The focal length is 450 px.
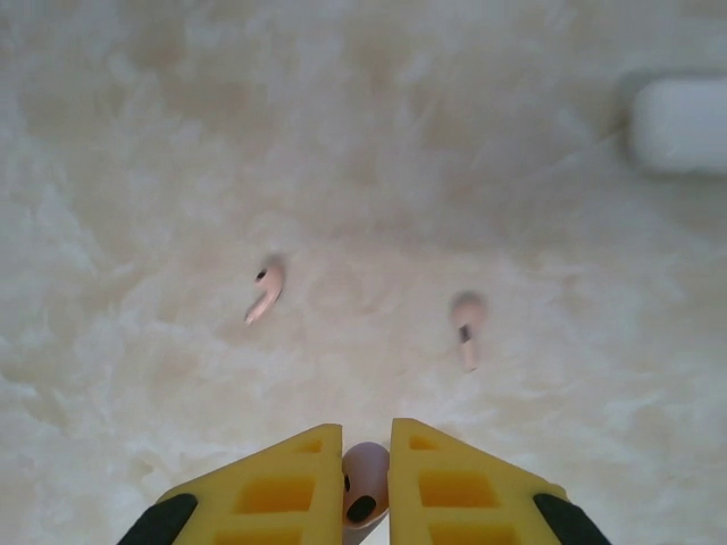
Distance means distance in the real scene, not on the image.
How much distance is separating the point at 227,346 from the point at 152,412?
5.4cm

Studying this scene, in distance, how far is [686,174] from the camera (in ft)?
0.729

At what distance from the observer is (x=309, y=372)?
231mm

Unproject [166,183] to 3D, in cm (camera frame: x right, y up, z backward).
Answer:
(-11.3, 5.4, -25.4)

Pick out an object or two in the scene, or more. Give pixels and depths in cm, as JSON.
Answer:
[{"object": "pale marbled table", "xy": [136, 172], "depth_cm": 25.7}, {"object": "blurred white rounded case", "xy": [679, 123], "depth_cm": 20.7}, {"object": "tiny pale pink held earbud", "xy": [365, 484], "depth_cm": 8.5}]

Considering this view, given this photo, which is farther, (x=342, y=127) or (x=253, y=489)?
(x=342, y=127)

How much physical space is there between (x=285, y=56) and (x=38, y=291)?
0.645ft

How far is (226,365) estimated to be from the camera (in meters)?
0.236

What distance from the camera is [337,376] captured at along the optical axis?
229mm

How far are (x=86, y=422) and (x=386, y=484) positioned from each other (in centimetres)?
22.3

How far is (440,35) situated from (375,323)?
6.40 inches

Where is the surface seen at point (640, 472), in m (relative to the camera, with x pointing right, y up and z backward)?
(0.130, -0.092, -0.207)

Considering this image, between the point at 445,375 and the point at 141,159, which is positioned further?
the point at 141,159

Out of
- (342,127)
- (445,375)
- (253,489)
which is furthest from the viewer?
(342,127)

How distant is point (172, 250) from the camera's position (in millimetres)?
248

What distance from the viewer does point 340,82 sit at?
0.818 feet

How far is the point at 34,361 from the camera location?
24.9cm

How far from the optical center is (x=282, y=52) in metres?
0.256
